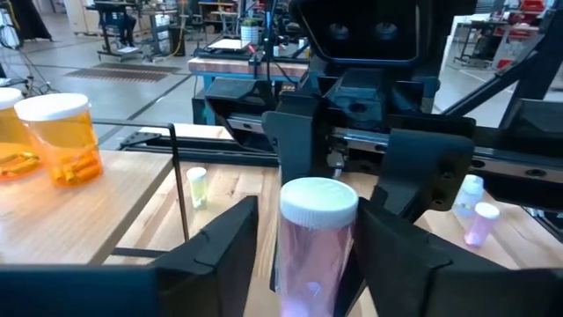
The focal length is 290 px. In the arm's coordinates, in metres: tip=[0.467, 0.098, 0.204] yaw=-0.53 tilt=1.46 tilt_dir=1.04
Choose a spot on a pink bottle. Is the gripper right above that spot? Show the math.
Pink bottle: at (310, 263)
Spot straight below the gripper: (309, 210)
Offset right in the image ≈ 0.001 m
Offset up in the image ≈ -0.013 m
Image right, in the arm's axes = (cos(yaw), sin(yaw)) = (cos(-0.53), sin(-0.53)) = (0.863, -0.506)
Image up, in the arm's axes = (-sin(yaw), cos(yaw)) = (0.506, 0.863)
Move = offset right × image right + offset up × image up = 0.001 × (0.863, -0.506) + (-0.013) × (0.506, 0.863) = (-0.006, -0.012) m
New position = tip + move = (0.467, 0.098) + (-0.006, -0.012) = (0.461, 0.086) m
Distance to move = √((-0.006)² + (-0.012)²) = 0.013 m
Lined up (within 0.02 m)? 0.013 < 0.02, so yes
